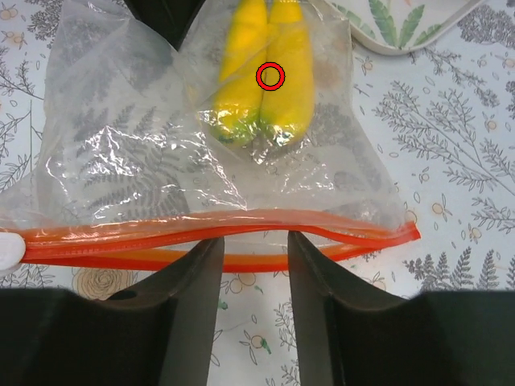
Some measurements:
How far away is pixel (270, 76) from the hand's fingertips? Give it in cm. It measures 14.4cm.
